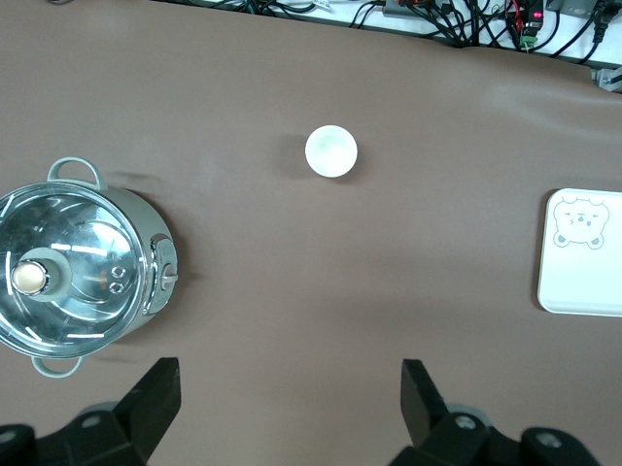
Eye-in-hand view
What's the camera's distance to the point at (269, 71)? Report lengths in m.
The point at (269, 71) sits about 0.633 meters away.

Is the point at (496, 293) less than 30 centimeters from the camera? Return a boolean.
false

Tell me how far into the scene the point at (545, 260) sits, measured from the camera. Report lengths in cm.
About 66.3 centimeters.

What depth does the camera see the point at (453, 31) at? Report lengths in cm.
Its depth is about 63.0 centimeters.

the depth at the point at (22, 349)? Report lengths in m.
Close to 0.514 meters.

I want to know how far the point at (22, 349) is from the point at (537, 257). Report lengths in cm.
Close to 82.3 centimeters.

